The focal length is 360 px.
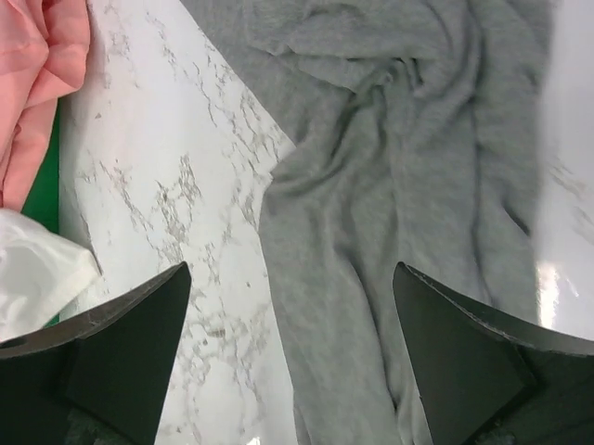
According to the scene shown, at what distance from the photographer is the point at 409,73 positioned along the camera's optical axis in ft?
0.84

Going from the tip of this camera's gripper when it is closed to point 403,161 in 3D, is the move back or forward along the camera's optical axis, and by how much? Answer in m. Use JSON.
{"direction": "forward", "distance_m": 0.116}

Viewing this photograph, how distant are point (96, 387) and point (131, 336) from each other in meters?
0.02

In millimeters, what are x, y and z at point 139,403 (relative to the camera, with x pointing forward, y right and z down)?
(102, -44, 51)

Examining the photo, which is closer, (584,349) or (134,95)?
(584,349)

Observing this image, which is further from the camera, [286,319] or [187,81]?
[187,81]

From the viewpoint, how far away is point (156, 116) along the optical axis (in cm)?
38.1

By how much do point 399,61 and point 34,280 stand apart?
1.601ft

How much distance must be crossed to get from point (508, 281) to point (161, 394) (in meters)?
0.22

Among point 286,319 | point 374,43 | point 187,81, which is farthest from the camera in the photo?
point 187,81

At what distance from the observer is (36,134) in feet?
1.35

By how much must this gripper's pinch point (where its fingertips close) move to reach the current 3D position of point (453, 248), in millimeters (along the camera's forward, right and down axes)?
(106, 114, -3)

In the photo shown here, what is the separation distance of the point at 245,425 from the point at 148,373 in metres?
0.31

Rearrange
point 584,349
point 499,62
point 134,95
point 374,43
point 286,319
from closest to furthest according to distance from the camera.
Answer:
1. point 584,349
2. point 499,62
3. point 374,43
4. point 286,319
5. point 134,95

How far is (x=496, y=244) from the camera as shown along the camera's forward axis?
0.794 feet

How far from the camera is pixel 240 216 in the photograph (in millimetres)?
342

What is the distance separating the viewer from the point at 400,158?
0.873 ft

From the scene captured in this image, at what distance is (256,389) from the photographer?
35.6 cm

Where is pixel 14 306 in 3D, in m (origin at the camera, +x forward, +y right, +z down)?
(0.447, -0.350, 0.104)

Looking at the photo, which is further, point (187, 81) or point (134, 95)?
point (134, 95)

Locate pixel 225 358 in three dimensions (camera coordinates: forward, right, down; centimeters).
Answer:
(37.2, -7.1, 13.9)

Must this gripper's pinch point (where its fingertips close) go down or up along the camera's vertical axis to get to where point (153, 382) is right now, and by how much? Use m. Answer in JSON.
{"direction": "down", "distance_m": 0.028}

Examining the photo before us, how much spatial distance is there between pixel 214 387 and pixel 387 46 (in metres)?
0.36

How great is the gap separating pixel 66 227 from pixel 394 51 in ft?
1.52

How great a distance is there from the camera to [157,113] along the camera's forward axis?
1.246 feet

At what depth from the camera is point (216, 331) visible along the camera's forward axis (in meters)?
0.37

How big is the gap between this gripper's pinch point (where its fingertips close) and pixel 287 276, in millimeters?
178
